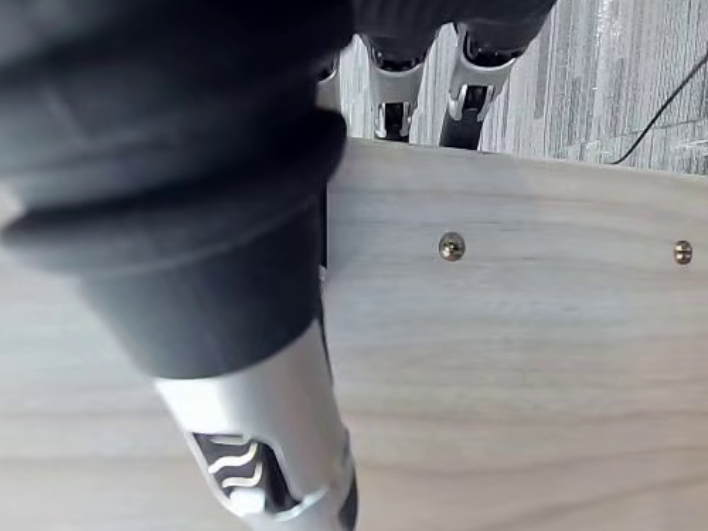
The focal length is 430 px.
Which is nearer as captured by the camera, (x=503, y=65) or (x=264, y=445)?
(x=264, y=445)

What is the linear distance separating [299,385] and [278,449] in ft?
0.036

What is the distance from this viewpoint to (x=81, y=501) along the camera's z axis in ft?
0.315

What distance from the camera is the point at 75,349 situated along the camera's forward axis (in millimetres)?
99

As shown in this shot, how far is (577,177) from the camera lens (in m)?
0.159

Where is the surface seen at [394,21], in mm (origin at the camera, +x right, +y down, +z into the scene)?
(7, -41, 73)

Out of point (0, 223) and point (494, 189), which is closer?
point (0, 223)

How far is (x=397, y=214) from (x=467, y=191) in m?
0.027

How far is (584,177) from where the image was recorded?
0.526ft

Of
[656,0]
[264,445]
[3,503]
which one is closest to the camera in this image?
[264,445]

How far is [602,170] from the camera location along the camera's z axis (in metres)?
0.163

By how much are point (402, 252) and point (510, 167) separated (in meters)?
0.051

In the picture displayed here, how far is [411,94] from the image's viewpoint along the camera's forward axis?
16.7 cm

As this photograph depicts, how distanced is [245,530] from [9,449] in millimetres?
59

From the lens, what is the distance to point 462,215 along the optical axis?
142 mm

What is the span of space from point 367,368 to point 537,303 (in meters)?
0.065

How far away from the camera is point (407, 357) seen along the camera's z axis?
132 millimetres

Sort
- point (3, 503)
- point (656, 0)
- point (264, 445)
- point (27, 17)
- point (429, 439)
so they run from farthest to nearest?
1. point (656, 0)
2. point (429, 439)
3. point (3, 503)
4. point (264, 445)
5. point (27, 17)

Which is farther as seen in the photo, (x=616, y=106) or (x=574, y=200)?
(x=616, y=106)

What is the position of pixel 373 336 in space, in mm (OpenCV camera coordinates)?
(6, 21, 129)

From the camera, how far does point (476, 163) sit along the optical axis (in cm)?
14.5

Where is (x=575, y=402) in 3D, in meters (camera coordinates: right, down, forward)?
(0.078, 0.049, 0.153)
